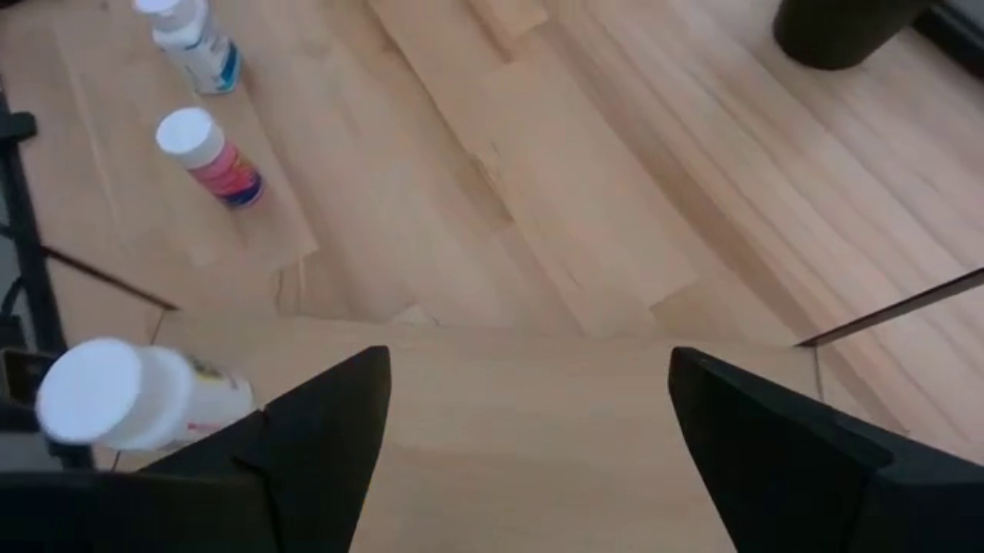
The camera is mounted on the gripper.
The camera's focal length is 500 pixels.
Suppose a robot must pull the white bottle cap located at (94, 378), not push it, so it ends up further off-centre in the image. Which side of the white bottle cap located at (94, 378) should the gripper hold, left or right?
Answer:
Left
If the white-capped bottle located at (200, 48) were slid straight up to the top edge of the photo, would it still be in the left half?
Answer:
Yes
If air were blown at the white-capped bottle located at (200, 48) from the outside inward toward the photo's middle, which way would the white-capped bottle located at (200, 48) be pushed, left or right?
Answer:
Right
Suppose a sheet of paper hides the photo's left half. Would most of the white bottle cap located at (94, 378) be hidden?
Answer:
Yes
